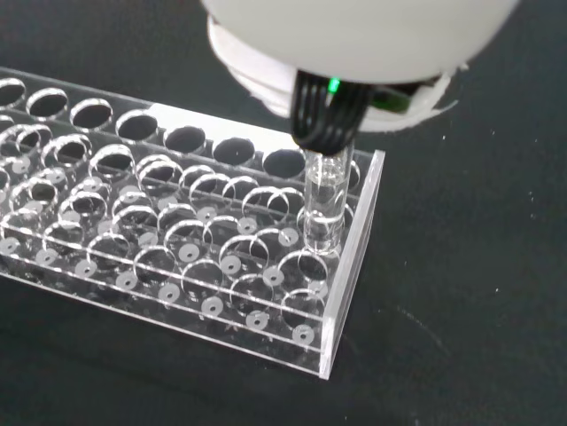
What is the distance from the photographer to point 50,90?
0.264 metres

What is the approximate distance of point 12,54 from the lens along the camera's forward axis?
1.248 ft

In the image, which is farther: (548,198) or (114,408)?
(548,198)

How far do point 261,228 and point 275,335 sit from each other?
6.0 centimetres

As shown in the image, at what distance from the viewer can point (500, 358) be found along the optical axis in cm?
25.7

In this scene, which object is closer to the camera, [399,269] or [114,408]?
[114,408]

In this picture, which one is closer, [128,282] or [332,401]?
[332,401]

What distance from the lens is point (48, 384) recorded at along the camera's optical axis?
0.256 metres

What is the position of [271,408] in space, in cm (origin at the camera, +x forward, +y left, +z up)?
(24.7, 0.7, -8.9)

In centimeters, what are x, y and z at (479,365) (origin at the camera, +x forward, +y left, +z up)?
(25.6, -9.1, -7.1)

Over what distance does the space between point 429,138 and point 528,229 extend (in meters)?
0.078

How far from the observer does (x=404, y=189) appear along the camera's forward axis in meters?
0.311

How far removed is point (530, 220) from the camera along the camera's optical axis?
298mm

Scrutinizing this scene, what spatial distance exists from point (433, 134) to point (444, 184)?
0.123ft

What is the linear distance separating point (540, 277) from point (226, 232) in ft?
0.540

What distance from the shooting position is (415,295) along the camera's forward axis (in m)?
0.275

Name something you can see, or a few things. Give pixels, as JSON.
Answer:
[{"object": "clear rack", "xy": [160, 240]}]

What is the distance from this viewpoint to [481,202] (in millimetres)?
305
